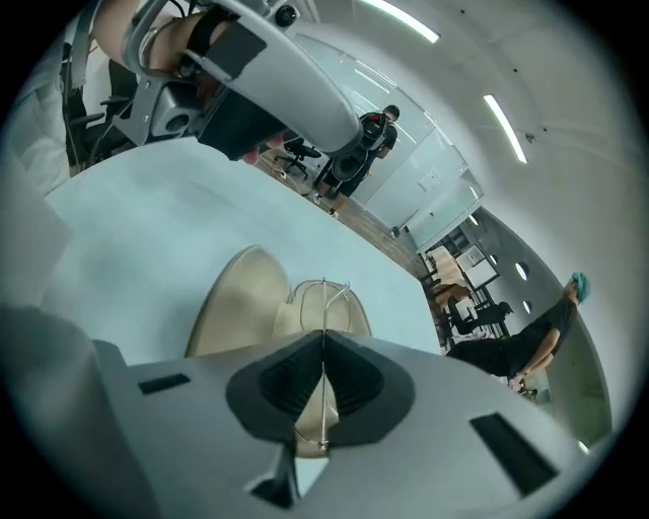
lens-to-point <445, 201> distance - 287 centimeters.
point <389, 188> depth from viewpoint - 292 centimeters.
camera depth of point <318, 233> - 30 centimeters.
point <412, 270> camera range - 274 centimeters.
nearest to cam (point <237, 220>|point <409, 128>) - Point <237, 220>.
